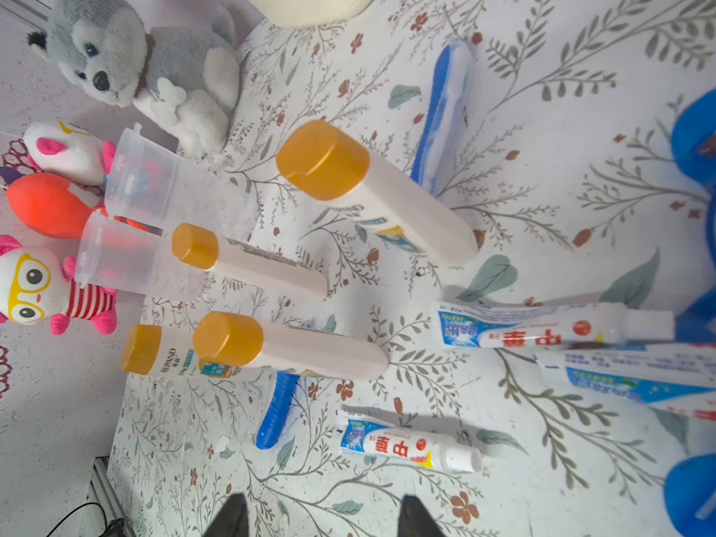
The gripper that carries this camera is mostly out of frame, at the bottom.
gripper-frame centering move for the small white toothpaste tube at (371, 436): right: 0.029 m, down: 0.074 m
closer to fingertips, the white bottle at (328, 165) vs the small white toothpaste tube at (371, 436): the white bottle
